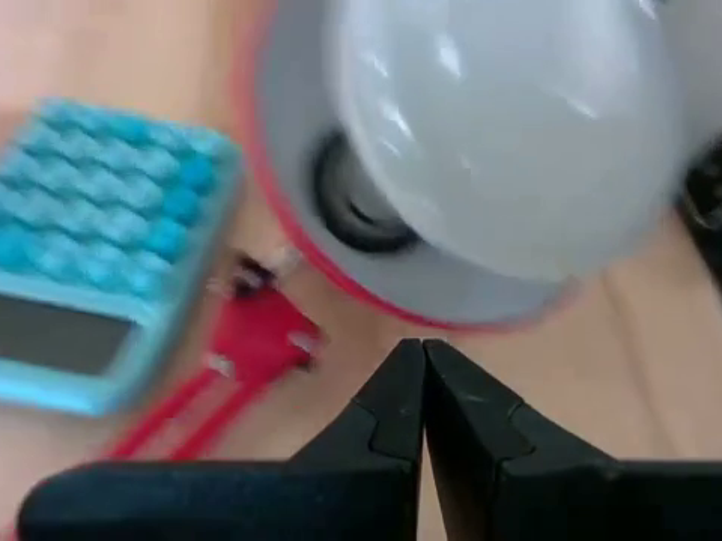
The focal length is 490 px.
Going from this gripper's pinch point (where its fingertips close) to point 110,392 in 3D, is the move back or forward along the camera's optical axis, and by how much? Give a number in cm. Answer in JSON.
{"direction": "forward", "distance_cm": 7.4}

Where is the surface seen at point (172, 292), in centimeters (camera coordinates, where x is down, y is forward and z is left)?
(1.0, 21.5, 8.2)

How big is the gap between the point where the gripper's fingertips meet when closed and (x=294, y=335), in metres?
0.121

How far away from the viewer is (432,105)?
108 millimetres

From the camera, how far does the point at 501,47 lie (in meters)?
0.109

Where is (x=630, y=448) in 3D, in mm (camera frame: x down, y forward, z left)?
(83, 220, -126)

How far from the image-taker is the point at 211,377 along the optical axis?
0.703 ft

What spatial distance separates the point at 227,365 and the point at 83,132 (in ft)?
0.464

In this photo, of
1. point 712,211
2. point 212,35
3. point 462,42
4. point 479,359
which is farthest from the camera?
point 212,35

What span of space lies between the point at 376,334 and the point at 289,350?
44mm

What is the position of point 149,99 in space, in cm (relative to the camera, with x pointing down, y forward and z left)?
(-10.3, 29.8, 12.7)

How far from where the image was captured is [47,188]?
0.743 feet

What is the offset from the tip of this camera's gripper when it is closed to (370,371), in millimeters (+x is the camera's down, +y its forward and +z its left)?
(27, 118, 9)

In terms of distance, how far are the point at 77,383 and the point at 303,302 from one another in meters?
0.100

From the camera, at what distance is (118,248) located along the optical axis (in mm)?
217

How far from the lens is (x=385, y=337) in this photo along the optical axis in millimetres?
237

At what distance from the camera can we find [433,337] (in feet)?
0.789

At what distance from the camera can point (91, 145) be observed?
0.794 ft

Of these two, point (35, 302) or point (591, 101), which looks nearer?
point (591, 101)

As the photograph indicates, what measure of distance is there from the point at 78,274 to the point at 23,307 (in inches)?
0.95

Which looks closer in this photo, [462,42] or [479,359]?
[462,42]

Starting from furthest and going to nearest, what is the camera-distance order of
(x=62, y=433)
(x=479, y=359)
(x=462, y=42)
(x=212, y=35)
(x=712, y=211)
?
(x=212, y=35), (x=712, y=211), (x=479, y=359), (x=62, y=433), (x=462, y=42)

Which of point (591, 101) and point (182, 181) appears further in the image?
point (182, 181)

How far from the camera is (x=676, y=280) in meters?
0.275

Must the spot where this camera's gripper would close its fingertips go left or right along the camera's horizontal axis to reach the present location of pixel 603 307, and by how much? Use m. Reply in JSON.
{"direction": "right", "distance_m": 0.119}

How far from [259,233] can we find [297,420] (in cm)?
10.0

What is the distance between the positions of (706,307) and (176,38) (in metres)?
0.370
